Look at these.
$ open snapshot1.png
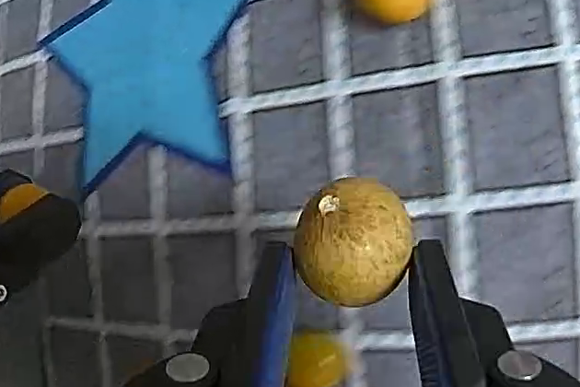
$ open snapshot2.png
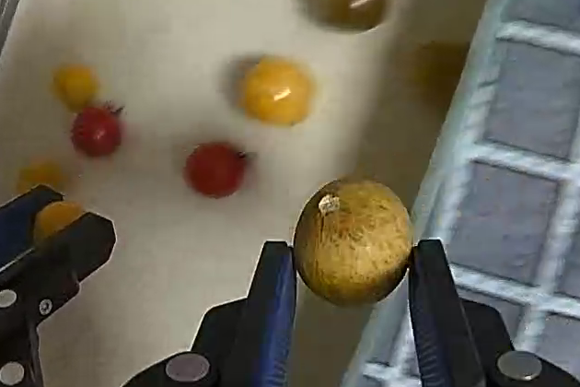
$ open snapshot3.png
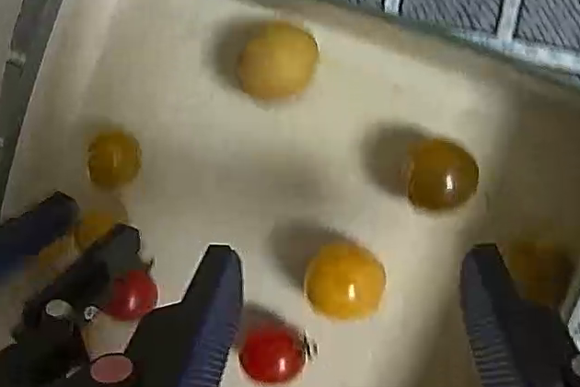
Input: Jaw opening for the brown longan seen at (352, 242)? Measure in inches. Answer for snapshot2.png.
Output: 1.0 inches
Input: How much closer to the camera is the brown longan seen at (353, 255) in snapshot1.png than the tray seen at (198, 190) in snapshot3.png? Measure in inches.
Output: 3.7 inches
